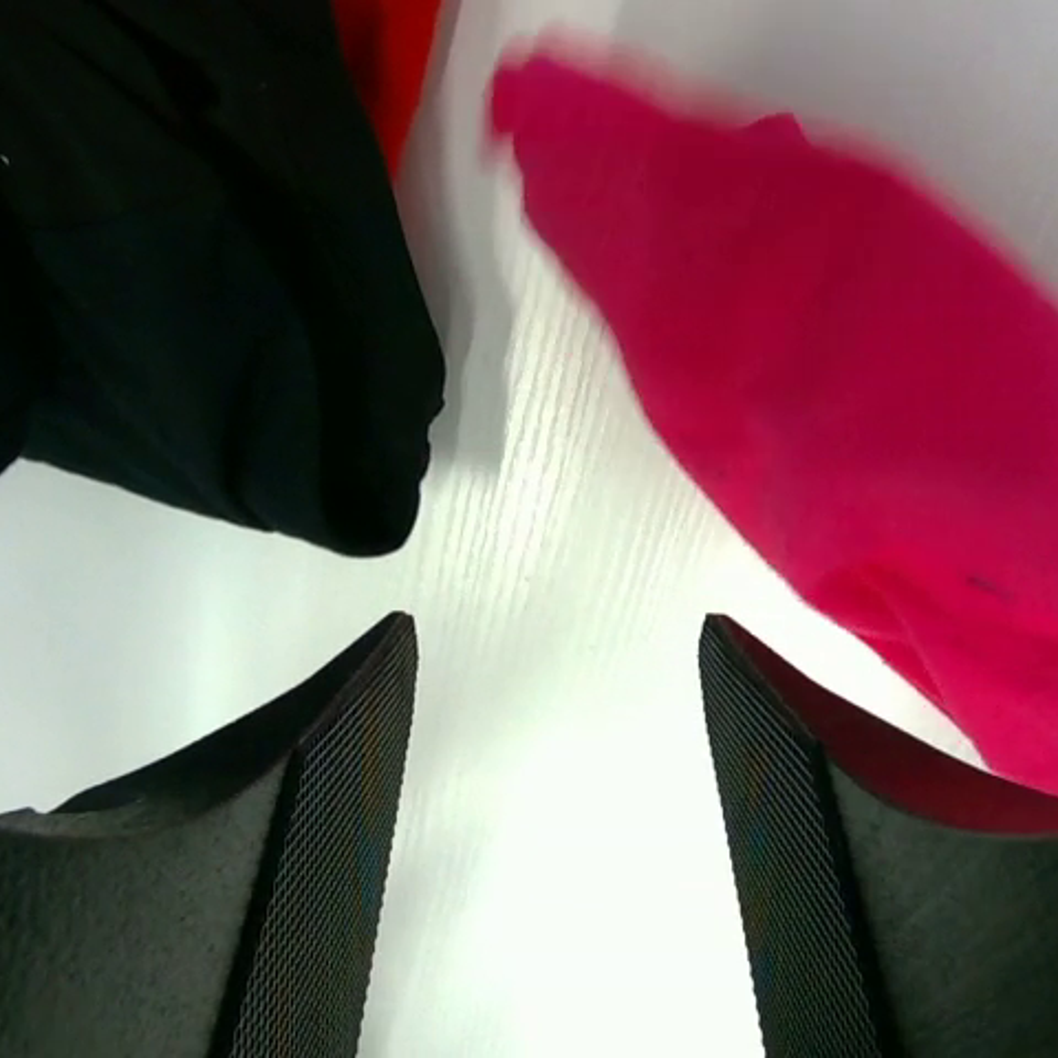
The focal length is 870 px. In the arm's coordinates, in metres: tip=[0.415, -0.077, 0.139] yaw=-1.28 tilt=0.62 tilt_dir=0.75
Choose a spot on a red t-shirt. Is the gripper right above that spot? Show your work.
Red t-shirt: pixel (393, 69)
Where the gripper would land: (682, 472)
Offset right in the image ≈ -0.077 m
Offset up in the image ≈ 0.109 m
Image right, in the arm's axes = (cos(yaw), sin(yaw)) = (cos(-1.28), sin(-1.28)) = (0.287, -0.958)
Image up, in the arm's axes = (-sin(yaw), cos(yaw)) = (0.958, 0.287)
Move = offset right × image right + offset up × image up = -0.077 × (0.287, -0.958) + 0.109 × (0.958, 0.287) = (0.082, 0.105) m
New position = tip + move = (0.415, -0.077) + (0.082, 0.105) = (0.497, 0.028) m
Length of the move = √(0.082² + 0.105²) = 0.133 m
Lined up (within 0.02 m)? 0.133 ≥ 0.02, so no
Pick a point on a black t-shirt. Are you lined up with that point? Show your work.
Black t-shirt: pixel (133, 265)
Where the gripper would land: (682, 472)
Offset right in the image ≈ -0.122 m
Offset up in the image ≈ 0.060 m
Image right, in the arm's axes = (cos(yaw), sin(yaw)) = (cos(-1.28), sin(-1.28)) = (0.287, -0.958)
Image up, in the arm's axes = (-sin(yaw), cos(yaw)) = (0.958, 0.287)
Move = offset right × image right + offset up × image up = -0.122 × (0.287, -0.958) + 0.060 × (0.958, 0.287) = (0.022, 0.134) m
New position = tip + move = (0.415, -0.077) + (0.022, 0.134) = (0.437, 0.057) m
Length of the move = √(0.022² + 0.134²) = 0.136 m
Lined up (within 0.02 m)? 0.136 ≥ 0.02, so no
